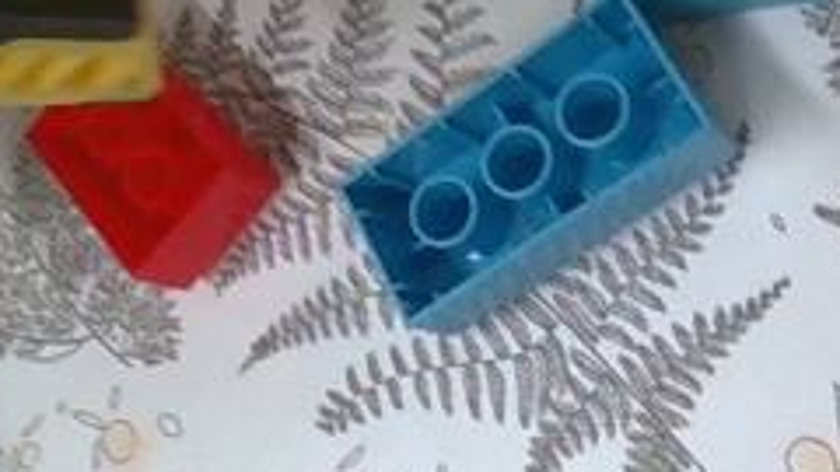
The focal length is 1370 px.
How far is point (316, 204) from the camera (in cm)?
28.5
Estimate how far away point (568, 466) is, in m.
0.247
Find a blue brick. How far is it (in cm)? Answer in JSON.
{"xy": [589, 131], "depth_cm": 23.9}
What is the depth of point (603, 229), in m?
0.243
